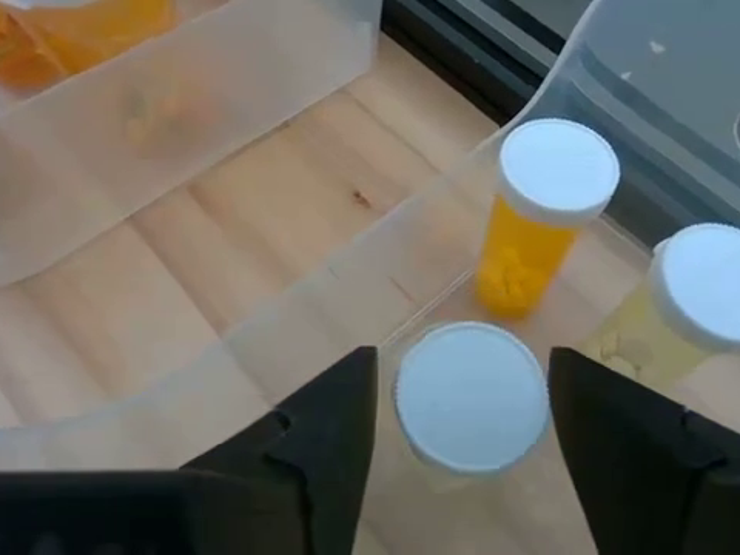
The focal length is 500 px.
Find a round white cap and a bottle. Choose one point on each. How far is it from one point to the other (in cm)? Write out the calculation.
Round white cap: at (560, 168), depth ≈ 10.4 cm
Bottle: at (711, 302), depth ≈ 8.9 cm
Gap in the image plane ≈ 3.6 cm
Depth gap = 10.4 - 8.9 = 1.5 cm
Straight-line distance = √(gap in the image plane² + depth gap²) = √(3.6² + 1.5²) = 3.9 cm
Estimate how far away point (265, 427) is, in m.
0.068
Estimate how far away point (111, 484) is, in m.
0.034
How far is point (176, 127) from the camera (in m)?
0.157
